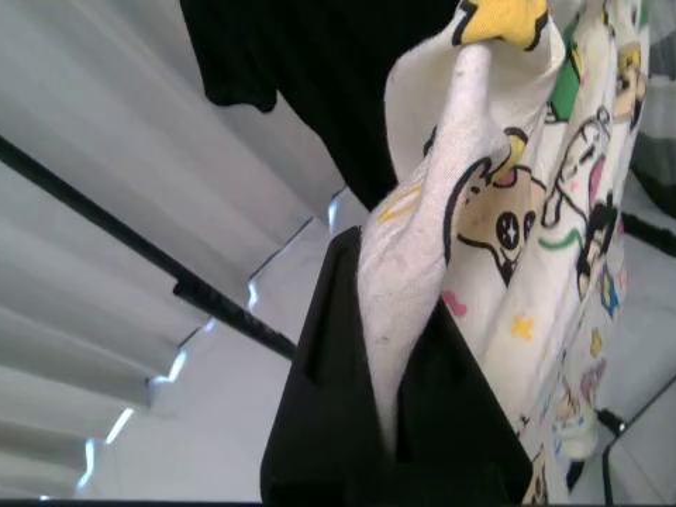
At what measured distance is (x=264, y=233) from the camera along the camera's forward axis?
5.176 feet

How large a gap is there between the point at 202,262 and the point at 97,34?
2.334 feet

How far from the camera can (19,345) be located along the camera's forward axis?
1289mm

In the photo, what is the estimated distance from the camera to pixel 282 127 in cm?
139.2

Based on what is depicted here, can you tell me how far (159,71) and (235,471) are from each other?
3.648 feet

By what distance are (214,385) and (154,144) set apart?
80.2cm

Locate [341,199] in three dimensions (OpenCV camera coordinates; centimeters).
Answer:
(1.3, -19.8, 167.5)

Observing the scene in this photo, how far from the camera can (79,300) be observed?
133.9 centimetres

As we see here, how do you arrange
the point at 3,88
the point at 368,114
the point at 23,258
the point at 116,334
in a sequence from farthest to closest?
1. the point at 116,334
2. the point at 23,258
3. the point at 3,88
4. the point at 368,114

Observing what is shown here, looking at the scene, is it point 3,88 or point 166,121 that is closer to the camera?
point 3,88

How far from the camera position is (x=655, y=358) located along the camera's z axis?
0.954m

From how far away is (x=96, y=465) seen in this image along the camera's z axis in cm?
158.6

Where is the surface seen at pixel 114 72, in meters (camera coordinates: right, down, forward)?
(-0.524, -0.426, 1.053)

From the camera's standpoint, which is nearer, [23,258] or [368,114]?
[368,114]

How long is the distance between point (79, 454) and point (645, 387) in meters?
1.738

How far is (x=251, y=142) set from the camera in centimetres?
134.7

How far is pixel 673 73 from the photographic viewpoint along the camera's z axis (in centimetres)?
102.7

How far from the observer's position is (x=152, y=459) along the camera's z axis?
1474 millimetres

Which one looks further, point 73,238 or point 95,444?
point 95,444

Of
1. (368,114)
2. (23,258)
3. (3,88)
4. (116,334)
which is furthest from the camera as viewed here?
(116,334)

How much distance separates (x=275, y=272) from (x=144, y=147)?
64.0cm

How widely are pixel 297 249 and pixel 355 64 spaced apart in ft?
3.489

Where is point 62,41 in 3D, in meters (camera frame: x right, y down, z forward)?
(-0.596, -0.460, 0.965)
